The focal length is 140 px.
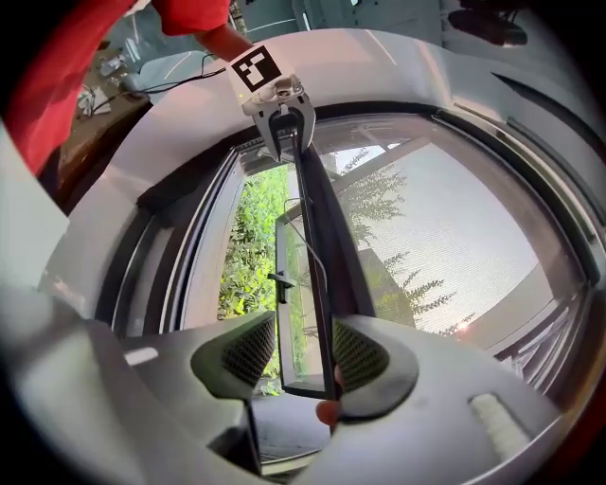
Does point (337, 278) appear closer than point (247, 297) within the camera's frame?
Yes

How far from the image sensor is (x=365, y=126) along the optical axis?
0.364 metres

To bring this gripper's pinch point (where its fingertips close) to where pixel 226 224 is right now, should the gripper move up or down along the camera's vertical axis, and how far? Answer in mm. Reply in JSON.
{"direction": "up", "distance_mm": 100}

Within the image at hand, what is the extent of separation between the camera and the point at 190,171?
17.77 inches

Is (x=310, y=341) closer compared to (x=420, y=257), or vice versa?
(x=420, y=257)

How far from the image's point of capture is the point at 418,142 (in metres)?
0.388

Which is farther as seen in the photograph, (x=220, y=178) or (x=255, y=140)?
(x=255, y=140)

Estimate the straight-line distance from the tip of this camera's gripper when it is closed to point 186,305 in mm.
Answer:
163

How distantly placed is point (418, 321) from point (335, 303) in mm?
320

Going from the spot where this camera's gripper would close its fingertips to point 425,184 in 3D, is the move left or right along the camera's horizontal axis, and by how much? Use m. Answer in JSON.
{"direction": "right", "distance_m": 0.395}

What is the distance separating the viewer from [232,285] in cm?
45.7

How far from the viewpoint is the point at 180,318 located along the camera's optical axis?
142mm

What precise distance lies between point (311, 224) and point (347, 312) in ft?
0.262

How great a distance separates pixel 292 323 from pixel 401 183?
59.3 cm

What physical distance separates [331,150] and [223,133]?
0.372 m

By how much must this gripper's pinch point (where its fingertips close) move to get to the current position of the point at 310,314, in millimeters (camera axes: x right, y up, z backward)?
(34, -176, -319)

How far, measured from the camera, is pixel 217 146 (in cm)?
39.7

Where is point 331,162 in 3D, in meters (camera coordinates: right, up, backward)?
(0.115, 0.304, -0.498)

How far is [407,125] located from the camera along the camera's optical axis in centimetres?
34.7

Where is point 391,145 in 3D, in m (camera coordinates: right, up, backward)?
(0.339, 0.366, -0.428)

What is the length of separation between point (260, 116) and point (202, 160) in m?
0.387

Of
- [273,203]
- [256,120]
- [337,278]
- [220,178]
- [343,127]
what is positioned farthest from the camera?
[273,203]

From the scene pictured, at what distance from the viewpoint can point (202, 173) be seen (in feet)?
1.541

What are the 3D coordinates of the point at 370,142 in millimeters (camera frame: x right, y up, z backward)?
(250, 361, -428)

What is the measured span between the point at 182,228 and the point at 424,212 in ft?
1.902

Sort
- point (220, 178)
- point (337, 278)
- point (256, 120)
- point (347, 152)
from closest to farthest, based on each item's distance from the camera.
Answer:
point (337, 278), point (256, 120), point (220, 178), point (347, 152)

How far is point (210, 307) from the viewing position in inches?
9.28
